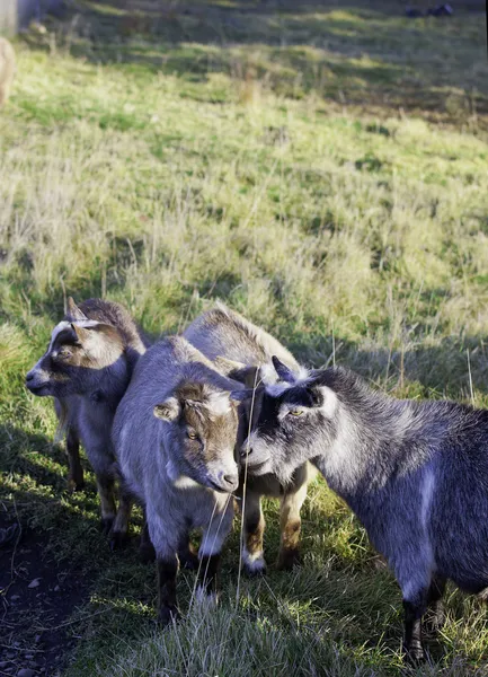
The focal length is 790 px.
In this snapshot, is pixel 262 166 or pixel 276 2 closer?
pixel 262 166

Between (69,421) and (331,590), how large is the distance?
2238mm

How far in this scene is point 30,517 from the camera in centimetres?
537

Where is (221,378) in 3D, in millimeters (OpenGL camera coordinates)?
(-137, -243, -4770)

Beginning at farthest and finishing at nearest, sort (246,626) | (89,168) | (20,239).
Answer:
(89,168)
(20,239)
(246,626)

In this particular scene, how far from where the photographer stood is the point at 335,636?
411cm

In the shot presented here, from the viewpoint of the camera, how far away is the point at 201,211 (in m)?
9.16

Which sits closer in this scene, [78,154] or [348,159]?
[78,154]

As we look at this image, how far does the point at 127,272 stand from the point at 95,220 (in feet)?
4.17

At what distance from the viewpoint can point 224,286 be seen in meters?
7.95

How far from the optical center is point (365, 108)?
1469 centimetres

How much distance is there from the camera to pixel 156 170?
32.6 feet

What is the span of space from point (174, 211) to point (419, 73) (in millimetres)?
11343

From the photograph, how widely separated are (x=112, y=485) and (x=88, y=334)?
3.59ft

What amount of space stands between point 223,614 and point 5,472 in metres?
2.46

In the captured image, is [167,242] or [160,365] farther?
[167,242]

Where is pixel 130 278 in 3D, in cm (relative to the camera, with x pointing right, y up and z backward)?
(-109, 58, -754)

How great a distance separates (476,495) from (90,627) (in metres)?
2.28

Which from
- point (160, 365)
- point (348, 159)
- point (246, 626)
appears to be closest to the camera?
point (246, 626)

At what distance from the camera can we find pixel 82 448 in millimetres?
6164

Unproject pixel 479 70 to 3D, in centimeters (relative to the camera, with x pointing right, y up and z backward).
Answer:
(565, 642, -1884)

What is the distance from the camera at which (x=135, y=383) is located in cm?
511

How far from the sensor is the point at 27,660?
4.32m
